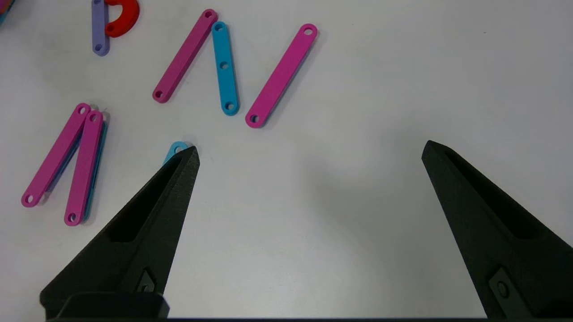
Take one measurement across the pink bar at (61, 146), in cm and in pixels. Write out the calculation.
Physical size ≈ 12.9 cm
Edges: (26, 206), (87, 104)
Size in pixels = √((87 − 26)² + (206 − 104)²) = 119 px
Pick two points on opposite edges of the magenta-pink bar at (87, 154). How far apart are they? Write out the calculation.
Physical size ≈ 12.8 cm
Edges: (72, 225), (97, 110)
Size in pixels = √((97 − 72)² + (225 − 110)²) = 118 px
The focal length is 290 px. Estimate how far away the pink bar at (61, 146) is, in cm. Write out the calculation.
Distance from the camera = focal length × physical size ÷ size in pixels = 290 × 12.9 ÷ 119 = 31.4 cm
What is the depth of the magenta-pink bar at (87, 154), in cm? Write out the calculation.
Distance from the camera = focal length × physical size ÷ size in pixels = 290 × 12.8 ÷ 118 = 31.5 cm
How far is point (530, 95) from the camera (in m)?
0.28
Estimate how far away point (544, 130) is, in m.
0.27
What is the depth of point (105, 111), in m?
0.34
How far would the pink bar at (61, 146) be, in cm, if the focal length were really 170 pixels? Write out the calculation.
Distance from the camera = focal length × physical size ÷ size in pixels = 170 × 12.9 ÷ 119 = 18.4 cm
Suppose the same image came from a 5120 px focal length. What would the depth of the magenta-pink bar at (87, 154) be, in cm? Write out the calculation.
Distance from the camera = focal length × physical size ÷ size in pixels = 5120 × 12.8 ÷ 118 = 555.4 cm
